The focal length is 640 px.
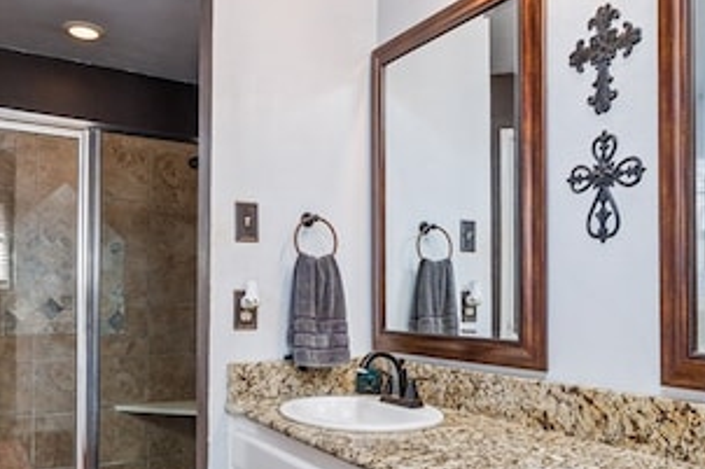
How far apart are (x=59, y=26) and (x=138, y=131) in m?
0.59

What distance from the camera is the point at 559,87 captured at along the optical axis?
161cm

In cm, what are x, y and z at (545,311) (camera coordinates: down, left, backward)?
(20, -47, -157)

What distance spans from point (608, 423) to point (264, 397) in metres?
0.98

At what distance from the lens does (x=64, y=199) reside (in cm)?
306

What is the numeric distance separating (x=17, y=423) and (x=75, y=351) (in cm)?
45

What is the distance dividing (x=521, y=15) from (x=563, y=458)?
1101 mm

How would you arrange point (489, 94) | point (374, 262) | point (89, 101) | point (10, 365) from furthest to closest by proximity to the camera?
point (89, 101) → point (10, 365) → point (374, 262) → point (489, 94)

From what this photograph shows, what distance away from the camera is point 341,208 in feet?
7.04

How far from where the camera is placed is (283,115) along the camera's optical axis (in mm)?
2058

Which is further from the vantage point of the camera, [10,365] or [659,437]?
[10,365]

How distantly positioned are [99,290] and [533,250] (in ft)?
7.27

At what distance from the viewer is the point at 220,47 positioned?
196cm

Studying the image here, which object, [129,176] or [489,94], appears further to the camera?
[129,176]

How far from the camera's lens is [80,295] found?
3.03 metres

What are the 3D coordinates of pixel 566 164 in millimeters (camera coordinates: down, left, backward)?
(-159, -508, -1571)

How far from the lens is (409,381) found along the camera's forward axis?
1.79 m

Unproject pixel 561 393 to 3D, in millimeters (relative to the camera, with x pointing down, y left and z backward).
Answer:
(380, -490, -1495)

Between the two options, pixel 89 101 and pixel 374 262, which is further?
pixel 89 101

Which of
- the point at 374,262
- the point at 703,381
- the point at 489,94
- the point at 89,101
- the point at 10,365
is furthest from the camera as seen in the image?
the point at 89,101

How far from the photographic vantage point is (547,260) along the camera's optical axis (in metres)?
1.59

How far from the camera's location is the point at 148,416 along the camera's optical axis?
10.4 feet

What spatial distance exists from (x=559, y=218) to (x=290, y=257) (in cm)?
84
